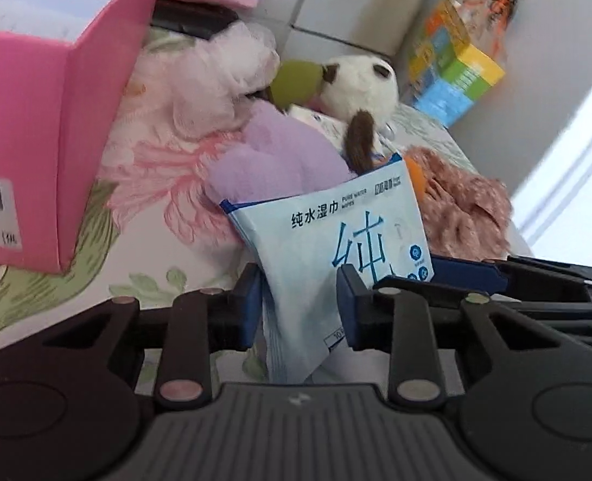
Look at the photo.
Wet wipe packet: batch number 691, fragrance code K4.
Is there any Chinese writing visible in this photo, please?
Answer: Yes, there are Chinese characters printed on the packet.
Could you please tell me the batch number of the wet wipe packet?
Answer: The batch number of the wet wipe packet is 691.
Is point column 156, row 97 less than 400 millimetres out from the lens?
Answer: yep
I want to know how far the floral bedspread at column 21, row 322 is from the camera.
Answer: 137 millimetres
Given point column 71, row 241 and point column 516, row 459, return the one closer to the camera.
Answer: point column 516, row 459
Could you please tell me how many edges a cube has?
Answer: A cube has 12 edges.
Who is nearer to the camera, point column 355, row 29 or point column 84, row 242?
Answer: point column 84, row 242
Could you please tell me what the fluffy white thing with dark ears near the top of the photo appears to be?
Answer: It appears to be a plush toy animal.
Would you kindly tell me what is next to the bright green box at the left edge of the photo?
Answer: The box at the left edge is actually pink rather than green, and a floral-patterned cloth is next to it.
